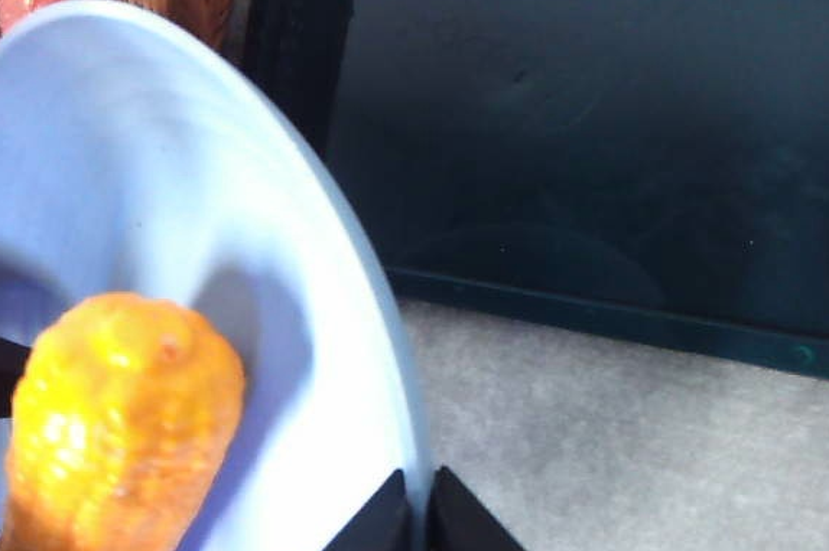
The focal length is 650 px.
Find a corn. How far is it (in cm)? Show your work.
Pixel: (113, 449)
Edges: (12, 432), (197, 513)
Size in pixels = sqrt((197 - 12)**2 + (513 - 432)**2) = 202 px
Physical size ~ 4.7 cm
Depth = focal length * physical size / size in pixels = 650 * 4.7 / 202 = 15.1 cm
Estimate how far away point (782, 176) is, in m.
0.18
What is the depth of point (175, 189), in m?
0.16
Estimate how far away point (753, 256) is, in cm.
18.8
